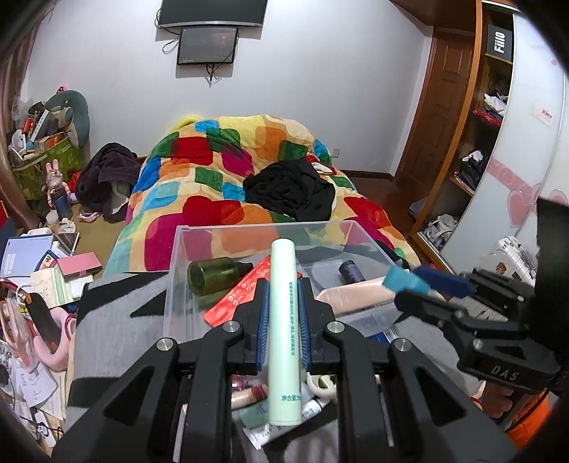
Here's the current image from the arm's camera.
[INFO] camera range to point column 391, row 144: 214.0 cm.
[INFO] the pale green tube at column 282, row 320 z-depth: 9.9 cm.
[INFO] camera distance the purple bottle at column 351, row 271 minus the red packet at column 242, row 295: 4.6 cm.
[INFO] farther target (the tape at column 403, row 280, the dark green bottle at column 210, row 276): The dark green bottle.
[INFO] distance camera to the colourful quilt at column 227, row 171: 74.8 cm.
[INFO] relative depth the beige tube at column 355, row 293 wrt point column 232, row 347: 16.1 cm.
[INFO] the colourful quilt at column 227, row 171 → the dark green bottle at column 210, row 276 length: 59.0 cm.
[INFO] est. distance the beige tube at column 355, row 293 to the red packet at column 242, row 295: 13.4 cm.
